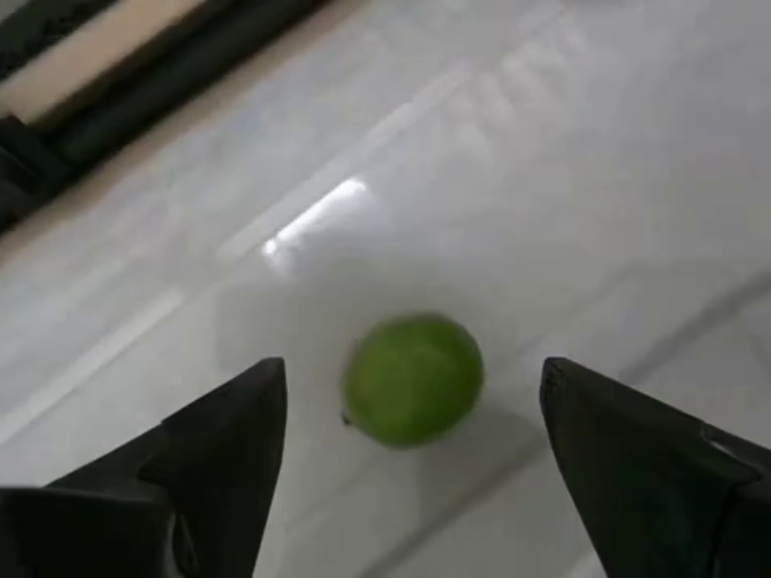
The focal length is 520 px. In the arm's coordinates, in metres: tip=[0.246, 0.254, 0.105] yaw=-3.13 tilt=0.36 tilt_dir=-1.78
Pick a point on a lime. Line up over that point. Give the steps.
Lime: pixel (412, 381)
Where the gripper would land: (379, 347)
Gap right in the image ~ 0.011 m
Gap up in the image ~ -0.011 m
Image right, in the arm's axes = (cos(yaw), sin(yaw)) = (cos(-3.13), sin(-3.13)) = (-1.000, -0.012)
Image up, in the arm's axes = (-sin(yaw), cos(yaw)) = (0.012, -1.000)
Move = gap right * image right + gap up * image up = 0.011 * (-1.000, -0.012) + (-0.011) * (0.012, -1.000) = (-0.011, 0.011) m
New position = tip + move = (0.246, 0.254) + (-0.011, 0.011) = (0.235, 0.265) m
Length of the move = sqrt((-0.011)**2 + 0.011**2) = 0.016 m
Already lined up (within 0.02 m)? 0.016 < 0.02, so yes
